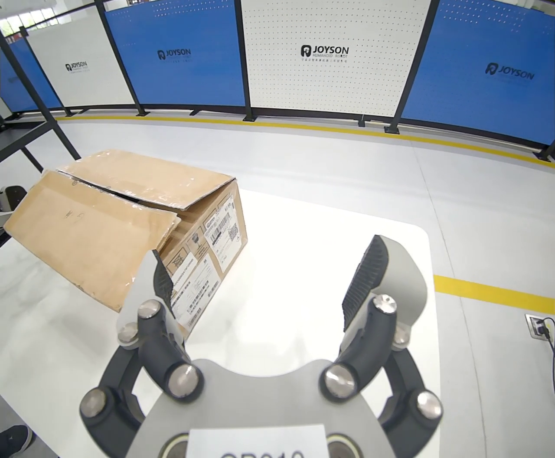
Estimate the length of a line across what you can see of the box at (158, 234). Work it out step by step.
Physical span: about 34.4 cm
Opposite edges: (56, 171), (224, 275)
Apparent span = sqrt((224 - 56)^2 + (275 - 171)^2) = 198 px
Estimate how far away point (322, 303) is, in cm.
35.4
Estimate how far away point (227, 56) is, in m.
1.965
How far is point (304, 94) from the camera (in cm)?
208.5
